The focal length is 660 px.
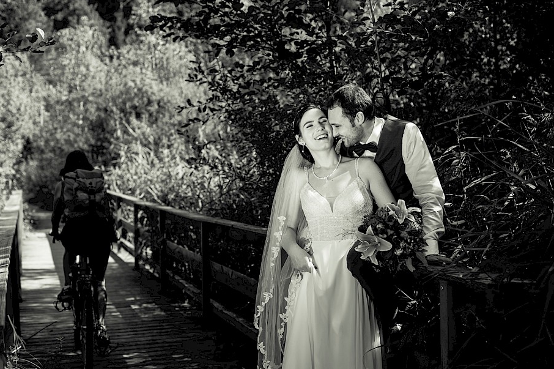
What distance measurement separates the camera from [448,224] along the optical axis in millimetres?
3518

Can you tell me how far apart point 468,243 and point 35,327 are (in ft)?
15.8

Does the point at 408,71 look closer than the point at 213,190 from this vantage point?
Yes

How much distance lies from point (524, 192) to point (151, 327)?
15.1ft

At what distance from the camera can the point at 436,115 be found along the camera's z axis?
437cm

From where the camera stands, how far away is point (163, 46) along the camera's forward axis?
19840 millimetres

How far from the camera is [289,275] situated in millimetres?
3719

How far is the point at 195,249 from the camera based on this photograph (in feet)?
26.9

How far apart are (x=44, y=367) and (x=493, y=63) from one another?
4.33 m

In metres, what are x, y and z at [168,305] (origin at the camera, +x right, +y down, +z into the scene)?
(-1.23, 1.37, 7.48)

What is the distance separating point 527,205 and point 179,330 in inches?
173

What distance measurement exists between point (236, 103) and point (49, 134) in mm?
20429

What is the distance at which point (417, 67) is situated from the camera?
4628 millimetres

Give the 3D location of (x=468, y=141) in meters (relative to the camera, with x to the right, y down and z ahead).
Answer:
(1.34, -0.31, 4.61)

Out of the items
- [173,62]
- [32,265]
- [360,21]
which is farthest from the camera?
[173,62]

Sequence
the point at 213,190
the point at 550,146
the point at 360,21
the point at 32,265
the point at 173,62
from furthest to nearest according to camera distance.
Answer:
the point at 173,62
the point at 32,265
the point at 213,190
the point at 360,21
the point at 550,146

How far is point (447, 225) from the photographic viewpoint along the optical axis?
132 inches

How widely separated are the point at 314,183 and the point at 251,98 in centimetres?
181

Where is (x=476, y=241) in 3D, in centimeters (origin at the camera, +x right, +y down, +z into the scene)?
(78, 22, 257)

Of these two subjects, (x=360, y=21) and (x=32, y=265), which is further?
(x=32, y=265)

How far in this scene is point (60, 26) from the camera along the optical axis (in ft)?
124

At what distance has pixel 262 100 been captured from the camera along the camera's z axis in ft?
17.1

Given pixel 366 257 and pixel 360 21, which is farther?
pixel 360 21
